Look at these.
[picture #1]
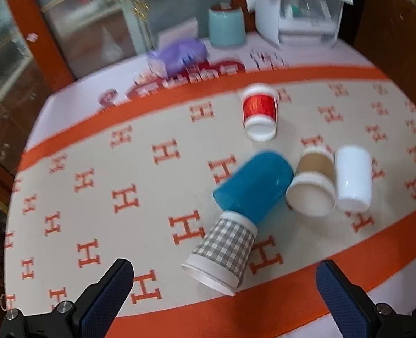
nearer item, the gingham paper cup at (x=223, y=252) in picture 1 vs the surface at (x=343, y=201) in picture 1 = gingham paper cup at (x=223, y=252) in picture 1
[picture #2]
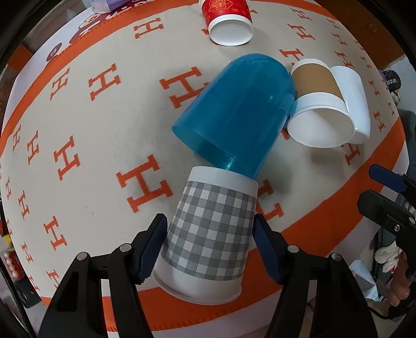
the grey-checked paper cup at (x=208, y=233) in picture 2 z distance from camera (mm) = 85
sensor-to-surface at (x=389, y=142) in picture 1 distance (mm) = 349
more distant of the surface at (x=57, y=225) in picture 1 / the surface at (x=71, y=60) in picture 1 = surface at (x=71, y=60) in picture 1
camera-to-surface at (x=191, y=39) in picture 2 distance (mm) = 151
